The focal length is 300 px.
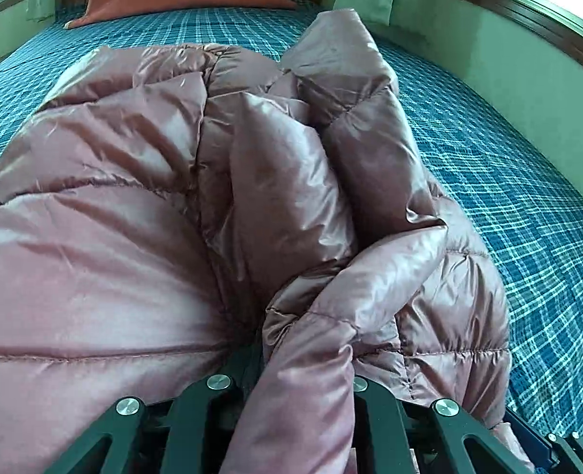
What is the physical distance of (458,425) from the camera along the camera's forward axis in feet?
0.180

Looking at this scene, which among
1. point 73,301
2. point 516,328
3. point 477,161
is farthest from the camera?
point 477,161

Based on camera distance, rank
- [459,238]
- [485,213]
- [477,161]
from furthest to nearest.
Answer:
[477,161] > [485,213] > [459,238]

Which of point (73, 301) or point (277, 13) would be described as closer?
point (73, 301)

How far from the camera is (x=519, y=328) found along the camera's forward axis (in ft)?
0.602

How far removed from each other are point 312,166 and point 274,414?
8.6 centimetres

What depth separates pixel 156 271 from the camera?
0.118 metres

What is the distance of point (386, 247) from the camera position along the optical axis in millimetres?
104

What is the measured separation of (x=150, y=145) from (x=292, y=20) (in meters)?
0.926

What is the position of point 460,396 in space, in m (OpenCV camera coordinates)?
(0.073, 0.067, 0.098)

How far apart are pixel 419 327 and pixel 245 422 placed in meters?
0.074

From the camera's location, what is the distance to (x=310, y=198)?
0.355ft

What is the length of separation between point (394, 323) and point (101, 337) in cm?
11.0

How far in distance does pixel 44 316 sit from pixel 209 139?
112 mm

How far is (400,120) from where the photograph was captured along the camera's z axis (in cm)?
10.9

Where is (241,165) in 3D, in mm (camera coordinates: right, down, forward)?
(-20, -29, 117)

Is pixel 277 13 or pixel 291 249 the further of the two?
pixel 277 13

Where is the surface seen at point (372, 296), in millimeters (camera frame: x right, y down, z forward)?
(26, 18, 89)

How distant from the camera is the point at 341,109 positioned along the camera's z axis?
0.121m

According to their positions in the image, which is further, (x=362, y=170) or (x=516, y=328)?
(x=516, y=328)

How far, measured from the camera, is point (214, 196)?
13.6cm

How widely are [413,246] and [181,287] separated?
0.096m

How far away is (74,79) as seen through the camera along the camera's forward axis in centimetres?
14.0
